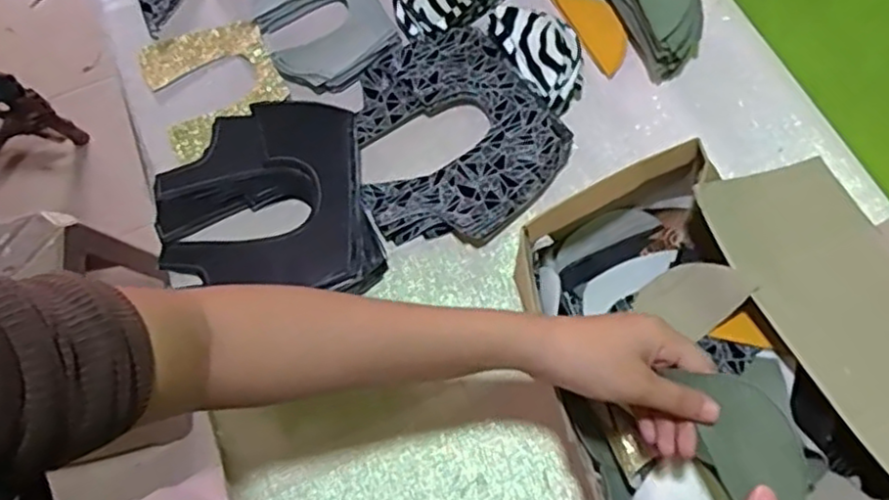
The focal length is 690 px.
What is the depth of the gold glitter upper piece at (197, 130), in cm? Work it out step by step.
Edge pixels: (170, 140), (286, 83)
Real size ≈ 13.0 cm
Size in pixels = √((286 − 170)² + (140 − 83)²) = 129 px
Distance from the camera = focal length × real size / size in pixels = 690 × 13.0 / 129 = 69.5 cm
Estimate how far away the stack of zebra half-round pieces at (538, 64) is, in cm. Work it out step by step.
Edge pixels: (497, 7), (579, 98)
Real size ≈ 11.7 cm
Size in pixels = √((579 − 497)² + (98 − 7)²) = 122 px
Distance from the camera = focal length × real size / size in pixels = 690 × 11.7 / 122 = 66.2 cm
